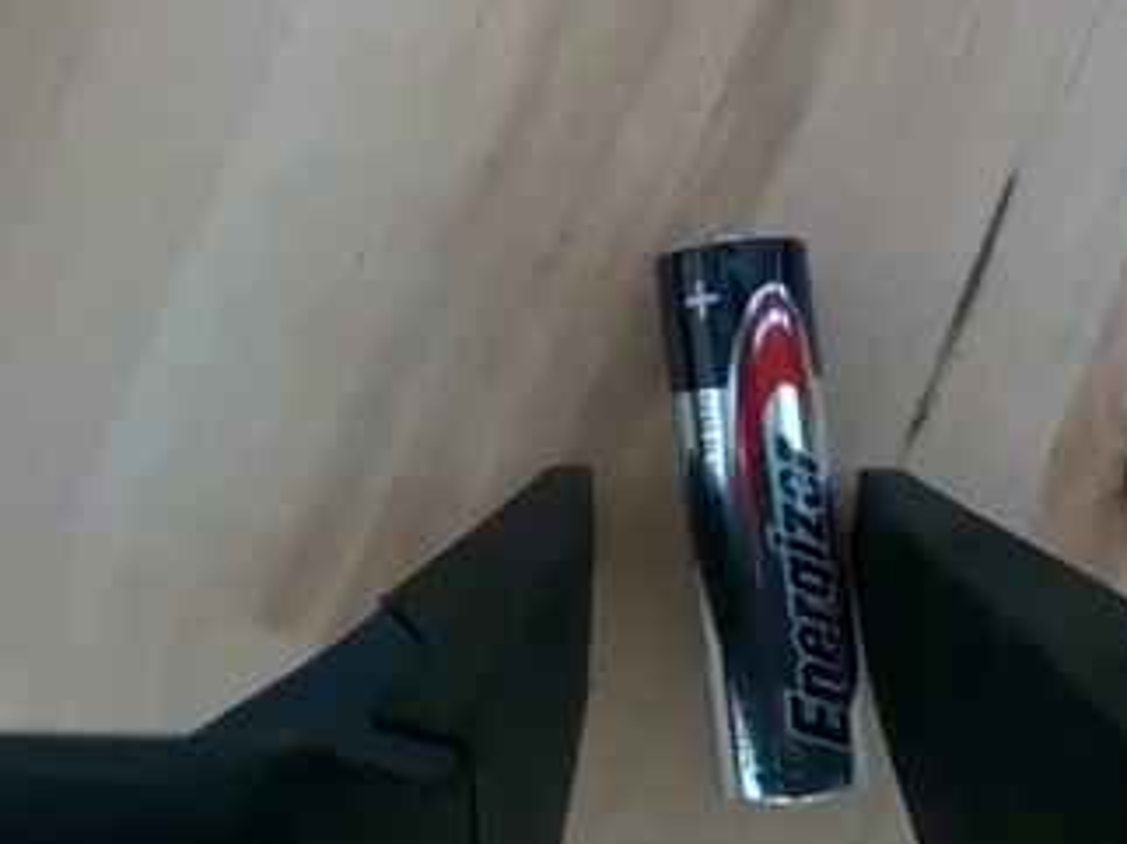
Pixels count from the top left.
Question: From this photo, how wide is the Energizer battery located at (761, 516)?
[A] 26 millimetres
[B] 13 millimetres
Answer: [B]

Question: What's the distance to the Energizer battery located at (761, 516) from the camera position?
[A] 99 millimetres
[B] 141 millimetres
[C] 70 millimetres
Answer: [A]

